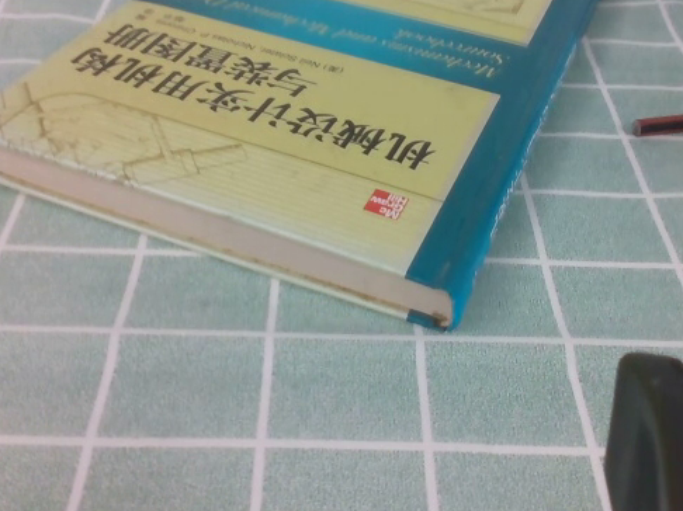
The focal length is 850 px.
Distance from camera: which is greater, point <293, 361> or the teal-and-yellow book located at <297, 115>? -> teal-and-yellow book located at <297, 115>
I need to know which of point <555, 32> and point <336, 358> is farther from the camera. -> point <555, 32>
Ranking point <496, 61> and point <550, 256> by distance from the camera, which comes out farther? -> point <496, 61>
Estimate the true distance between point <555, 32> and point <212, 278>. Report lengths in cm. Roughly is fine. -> 19
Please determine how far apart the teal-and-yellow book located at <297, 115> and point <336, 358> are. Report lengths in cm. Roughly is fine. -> 10
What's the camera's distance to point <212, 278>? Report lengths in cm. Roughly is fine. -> 29
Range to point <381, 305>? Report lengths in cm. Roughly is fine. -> 27
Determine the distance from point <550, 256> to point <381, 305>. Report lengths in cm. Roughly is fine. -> 6
